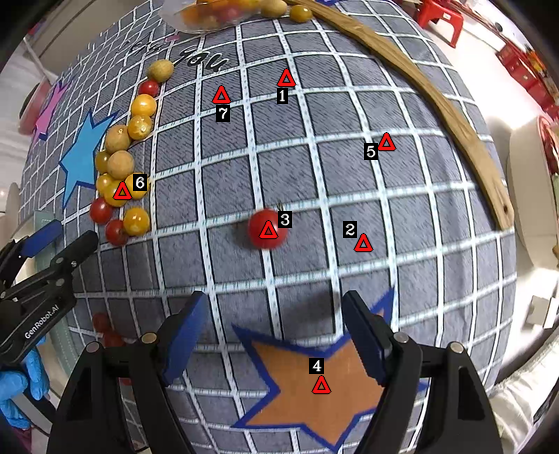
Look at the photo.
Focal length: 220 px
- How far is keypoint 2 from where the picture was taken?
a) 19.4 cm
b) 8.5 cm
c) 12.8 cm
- c)
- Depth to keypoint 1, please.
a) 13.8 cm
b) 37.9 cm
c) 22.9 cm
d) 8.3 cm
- a)
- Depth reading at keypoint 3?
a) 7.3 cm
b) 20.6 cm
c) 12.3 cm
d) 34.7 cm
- c)
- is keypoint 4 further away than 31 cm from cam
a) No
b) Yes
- a)
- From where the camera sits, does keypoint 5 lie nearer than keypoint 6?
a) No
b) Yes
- b)
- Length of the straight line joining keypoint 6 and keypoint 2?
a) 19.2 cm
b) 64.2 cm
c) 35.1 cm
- a)
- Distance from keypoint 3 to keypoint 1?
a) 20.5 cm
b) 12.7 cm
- b)
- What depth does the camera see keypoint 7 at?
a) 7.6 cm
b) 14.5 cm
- b)
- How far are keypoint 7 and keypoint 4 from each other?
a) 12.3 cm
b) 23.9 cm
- b)
